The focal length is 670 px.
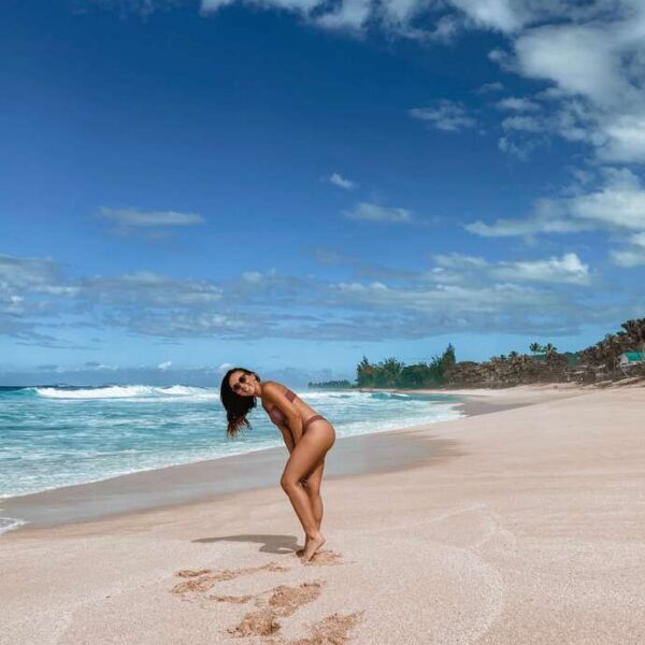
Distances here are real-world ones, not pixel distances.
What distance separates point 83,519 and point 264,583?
502cm

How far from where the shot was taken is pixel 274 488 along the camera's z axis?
10.8 m

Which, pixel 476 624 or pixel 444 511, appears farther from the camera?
pixel 444 511

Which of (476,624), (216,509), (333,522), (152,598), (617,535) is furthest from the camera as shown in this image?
(216,509)

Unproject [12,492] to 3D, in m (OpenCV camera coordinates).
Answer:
(-5.24, 2.88, 11.37)

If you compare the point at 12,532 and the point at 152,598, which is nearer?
the point at 152,598

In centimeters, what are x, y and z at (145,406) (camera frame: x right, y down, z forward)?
(-1262, 602, 4797)

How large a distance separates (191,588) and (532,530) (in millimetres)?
2973

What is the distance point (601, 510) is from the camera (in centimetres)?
652

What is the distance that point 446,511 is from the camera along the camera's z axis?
701cm

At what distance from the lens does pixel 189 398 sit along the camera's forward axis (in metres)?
74.2

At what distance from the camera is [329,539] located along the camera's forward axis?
6051 mm

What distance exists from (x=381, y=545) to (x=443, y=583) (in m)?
1.18

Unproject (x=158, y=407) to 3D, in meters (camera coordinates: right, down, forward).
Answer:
(-11.33, 5.91, 46.47)

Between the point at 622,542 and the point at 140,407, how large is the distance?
4376 cm

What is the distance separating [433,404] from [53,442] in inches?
1573

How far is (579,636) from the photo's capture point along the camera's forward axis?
11.6 feet

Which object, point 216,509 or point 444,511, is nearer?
point 444,511

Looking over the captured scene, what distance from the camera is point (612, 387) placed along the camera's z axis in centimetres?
7350

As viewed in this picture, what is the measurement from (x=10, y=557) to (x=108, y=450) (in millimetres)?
12522

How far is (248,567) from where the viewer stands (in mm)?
5223

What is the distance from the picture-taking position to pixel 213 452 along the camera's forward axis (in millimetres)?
18328

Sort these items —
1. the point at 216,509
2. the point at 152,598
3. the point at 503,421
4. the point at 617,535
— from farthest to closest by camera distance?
the point at 503,421 > the point at 216,509 > the point at 617,535 > the point at 152,598
